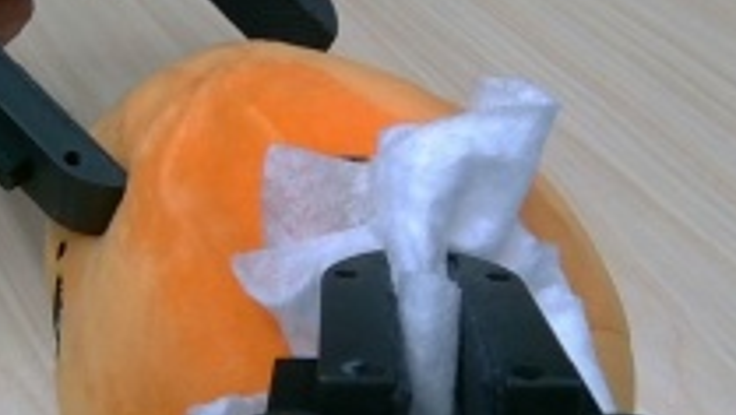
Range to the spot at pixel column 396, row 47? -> Approximately 337 mm.
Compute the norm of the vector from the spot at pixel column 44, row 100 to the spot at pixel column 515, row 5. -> Approximately 264 mm.
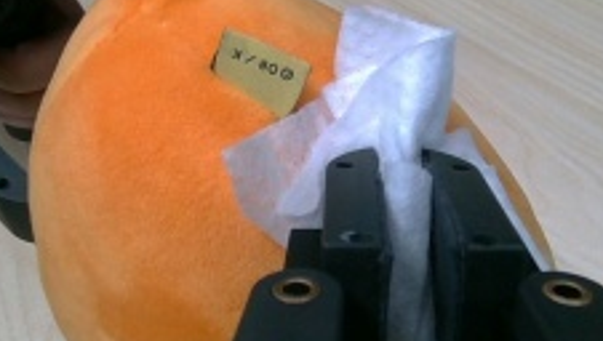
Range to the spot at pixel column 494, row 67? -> Approximately 262 mm.
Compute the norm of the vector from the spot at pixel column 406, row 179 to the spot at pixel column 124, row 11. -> Approximately 81 mm.
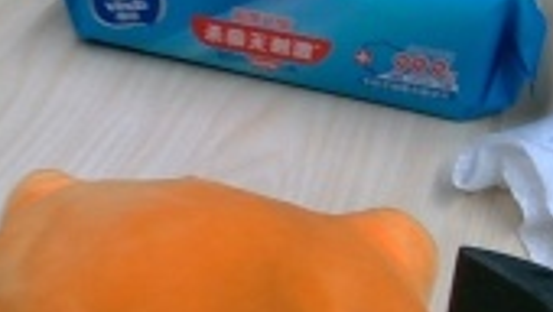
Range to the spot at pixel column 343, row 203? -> Approximately 286 mm.
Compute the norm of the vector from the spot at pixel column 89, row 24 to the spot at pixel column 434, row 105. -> Approximately 158 mm.
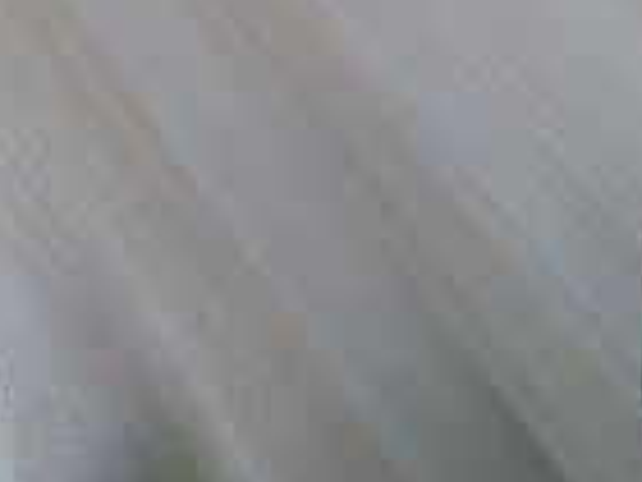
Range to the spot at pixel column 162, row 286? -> Approximately 134 mm.
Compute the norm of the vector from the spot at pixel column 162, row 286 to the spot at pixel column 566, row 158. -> Approximately 58 mm.
